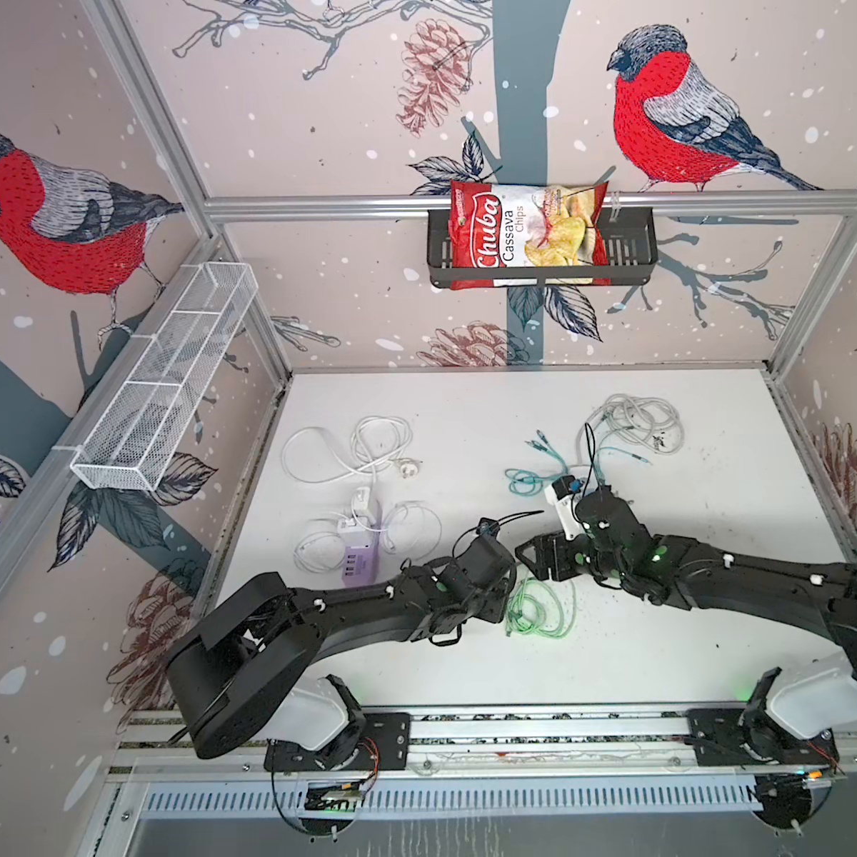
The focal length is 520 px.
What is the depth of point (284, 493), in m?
1.05
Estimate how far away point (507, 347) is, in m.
1.26
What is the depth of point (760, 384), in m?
1.24
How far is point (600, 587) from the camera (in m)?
0.75
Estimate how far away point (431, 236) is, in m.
0.94
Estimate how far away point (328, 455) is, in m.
1.04
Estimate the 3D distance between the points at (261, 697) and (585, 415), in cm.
84.7
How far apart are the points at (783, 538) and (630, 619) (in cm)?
34.3
